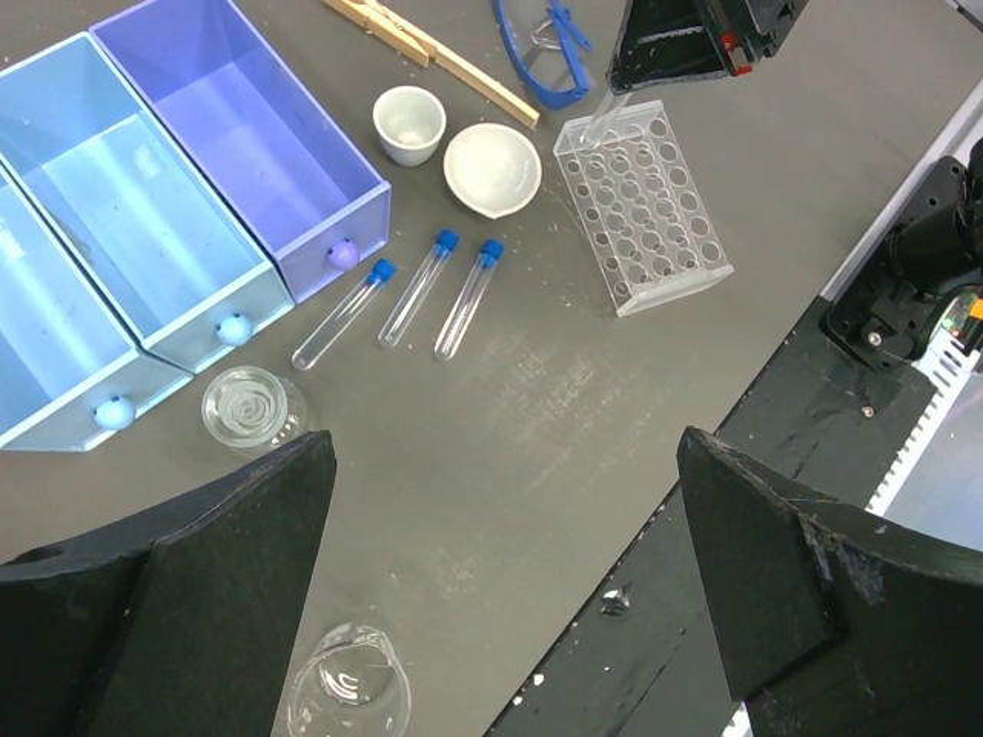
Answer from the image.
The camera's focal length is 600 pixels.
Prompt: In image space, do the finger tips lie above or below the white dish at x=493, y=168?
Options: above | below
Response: below

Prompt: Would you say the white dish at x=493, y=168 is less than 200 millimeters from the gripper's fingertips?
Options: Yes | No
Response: No

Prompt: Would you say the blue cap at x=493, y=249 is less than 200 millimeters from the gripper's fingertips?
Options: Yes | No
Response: No

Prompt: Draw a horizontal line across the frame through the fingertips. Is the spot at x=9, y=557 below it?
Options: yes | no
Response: yes

